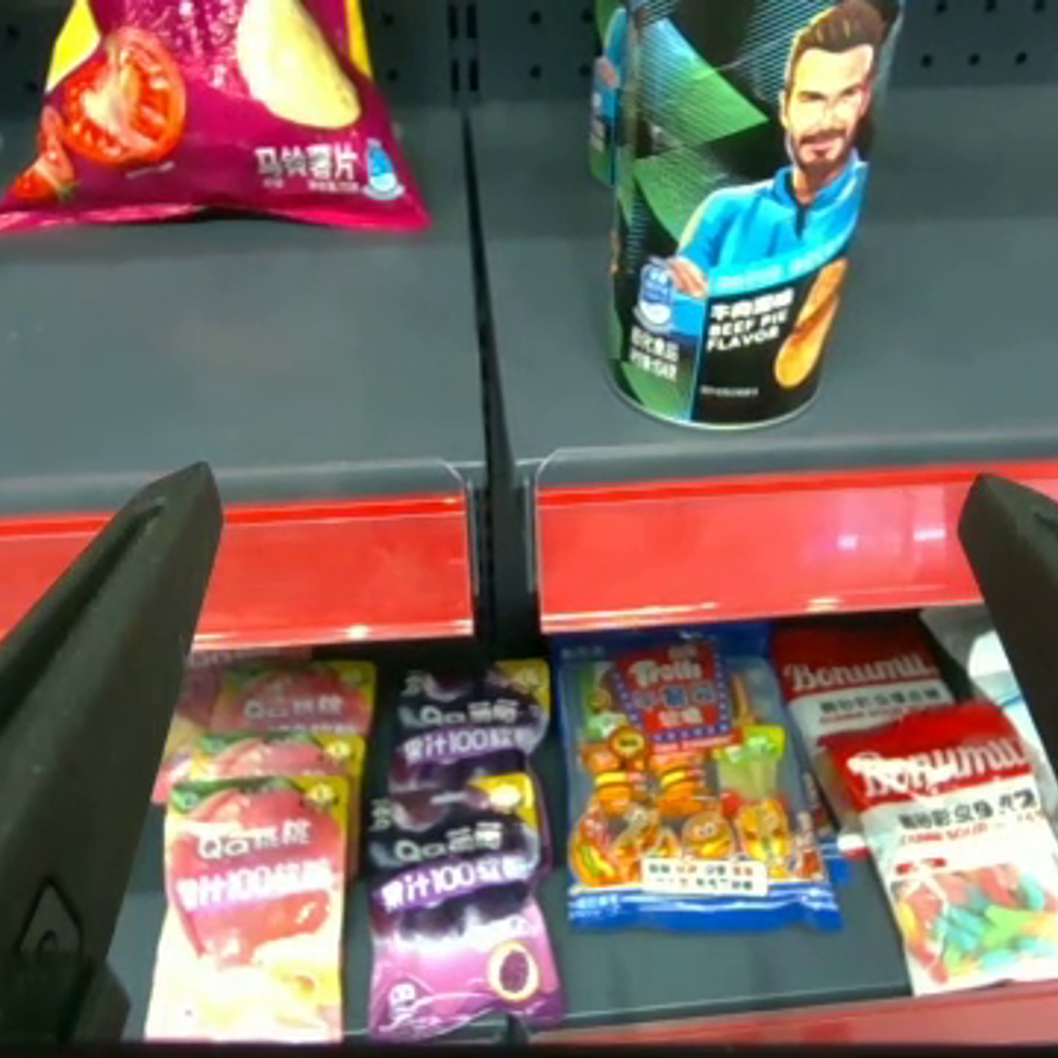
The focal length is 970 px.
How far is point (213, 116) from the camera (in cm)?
34.4
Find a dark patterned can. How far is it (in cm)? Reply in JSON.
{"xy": [750, 72], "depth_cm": 21.0}
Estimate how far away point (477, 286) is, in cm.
34.8
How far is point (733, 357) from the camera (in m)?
0.257
